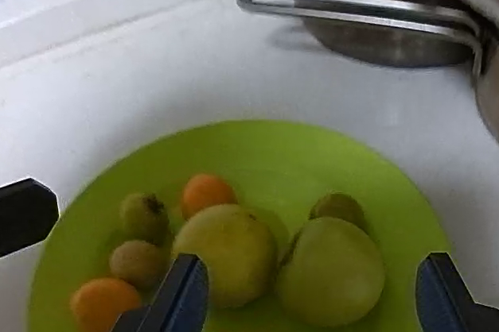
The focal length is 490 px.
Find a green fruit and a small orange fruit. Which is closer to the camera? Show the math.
Green fruit: at (333, 272), depth ≈ 19.9 cm
Small orange fruit: at (205, 189), depth ≈ 25.5 cm
Comparison: 19.9 < 25.5
Answer: green fruit
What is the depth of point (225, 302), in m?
0.213
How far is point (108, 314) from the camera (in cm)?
20.9
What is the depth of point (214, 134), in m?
0.304
